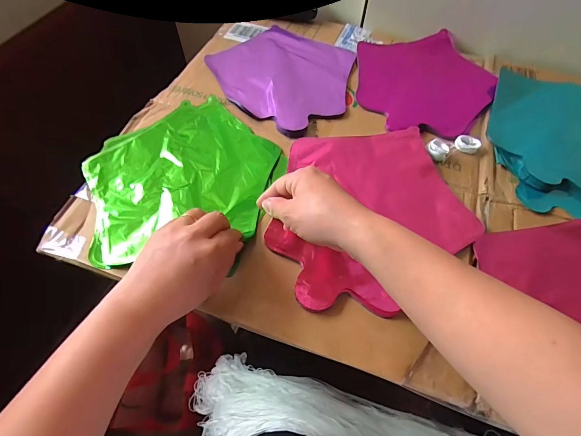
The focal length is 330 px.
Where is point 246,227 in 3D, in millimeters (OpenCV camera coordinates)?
(-51, 11, 374)

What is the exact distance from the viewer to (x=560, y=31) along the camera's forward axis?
54.9 cm

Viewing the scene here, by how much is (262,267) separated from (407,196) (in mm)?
195

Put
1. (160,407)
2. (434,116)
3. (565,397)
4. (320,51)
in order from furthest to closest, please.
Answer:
1. (160,407)
2. (320,51)
3. (434,116)
4. (565,397)

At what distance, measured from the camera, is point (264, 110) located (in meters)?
0.475

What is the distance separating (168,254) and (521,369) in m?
0.262

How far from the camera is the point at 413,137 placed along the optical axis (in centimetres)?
43.6

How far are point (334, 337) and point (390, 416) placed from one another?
272 mm

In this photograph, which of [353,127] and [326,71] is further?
[326,71]

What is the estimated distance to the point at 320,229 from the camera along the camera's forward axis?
279mm

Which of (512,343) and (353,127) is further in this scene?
(353,127)

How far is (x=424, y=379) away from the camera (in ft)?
1.004

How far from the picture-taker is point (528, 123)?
0.490 m

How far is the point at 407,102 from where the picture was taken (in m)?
0.509

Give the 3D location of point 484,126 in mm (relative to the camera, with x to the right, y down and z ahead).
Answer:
(283, -134, 479)

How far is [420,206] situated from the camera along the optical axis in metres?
0.392

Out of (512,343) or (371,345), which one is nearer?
(512,343)

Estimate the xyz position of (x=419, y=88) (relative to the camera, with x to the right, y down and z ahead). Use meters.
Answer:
(0.209, -0.210, 0.531)

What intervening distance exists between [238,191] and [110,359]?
8.68 inches

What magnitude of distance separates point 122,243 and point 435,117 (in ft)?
1.512

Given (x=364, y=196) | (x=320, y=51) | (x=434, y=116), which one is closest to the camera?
(x=364, y=196)

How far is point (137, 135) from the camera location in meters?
0.448

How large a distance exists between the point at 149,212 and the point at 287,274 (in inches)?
7.10
